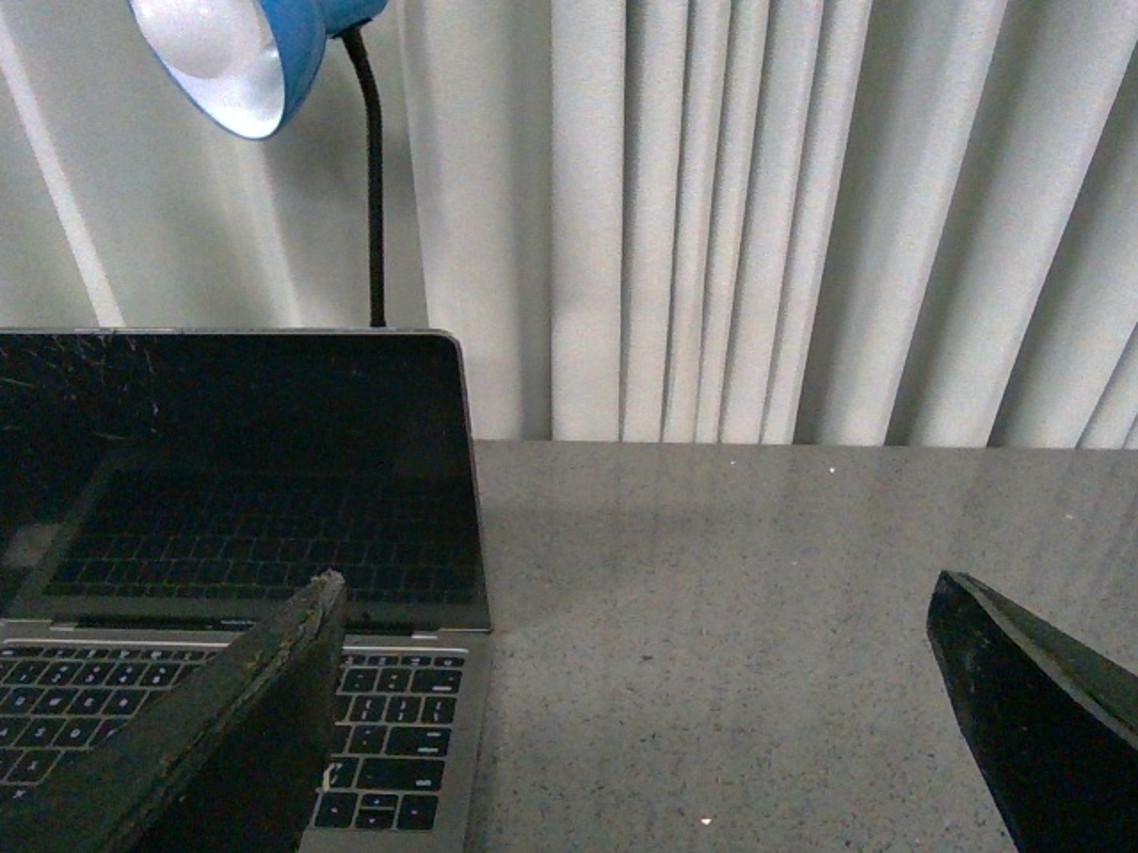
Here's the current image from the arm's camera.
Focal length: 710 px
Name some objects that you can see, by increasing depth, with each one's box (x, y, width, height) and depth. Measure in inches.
silver laptop: [0, 331, 491, 522], 13.1 in
blue lamp: [128, 0, 260, 325], 14.2 in
white curtain: [0, 0, 1138, 448], 20.4 in

